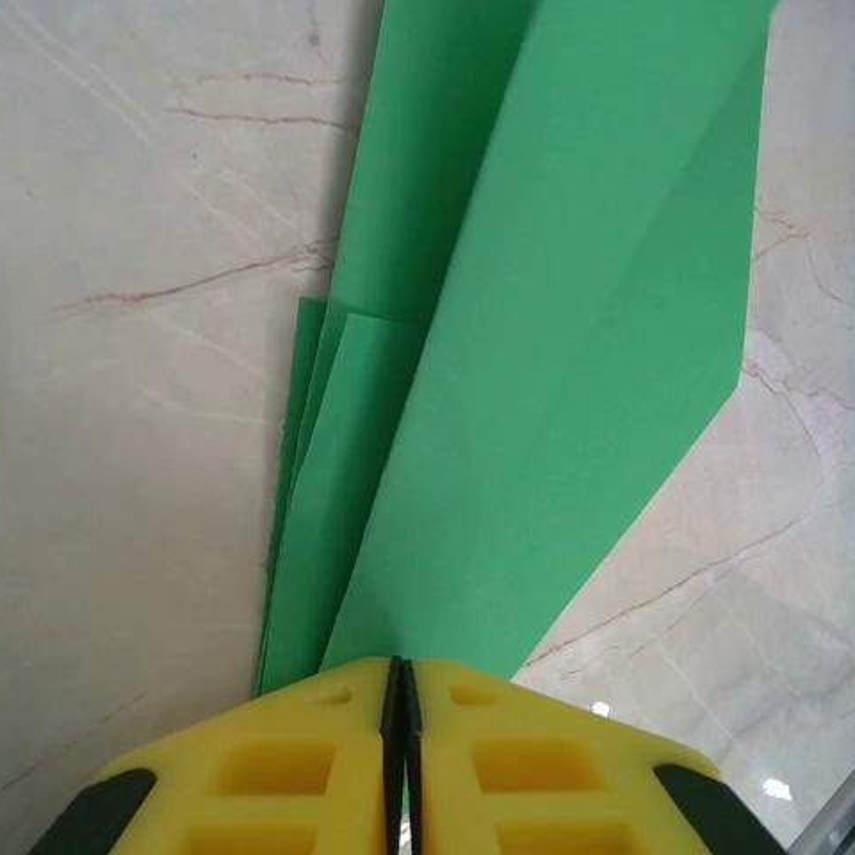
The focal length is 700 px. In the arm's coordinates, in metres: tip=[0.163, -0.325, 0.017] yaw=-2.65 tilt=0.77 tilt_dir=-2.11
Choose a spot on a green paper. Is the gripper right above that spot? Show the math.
Green paper: pixel (371, 374)
Spot straight below the gripper: (383, 685)
Offset right in the picture ≈ -0.002 m
Offset up in the picture ≈ 0.042 m
Picture right, in the arm's axes = (cos(yaw), sin(yaw)) = (cos(-2.65), sin(-2.65)) = (-0.882, -0.472)
Picture up, in the arm's axes = (-sin(yaw), cos(yaw)) = (0.472, -0.882)
Move = offset right × picture right + offset up × picture up = -0.002 × (-0.882, -0.472) + 0.042 × (0.472, -0.882) = (0.022, -0.036) m
Target = tip + move = (0.163, -0.325) + (0.022, -0.036) = (0.185, -0.361) m
Length of the move = √(0.022² + (-0.036)²) = 0.042 m
Lined up (within 0.02 m)? 0.042 ≥ 0.02, so no
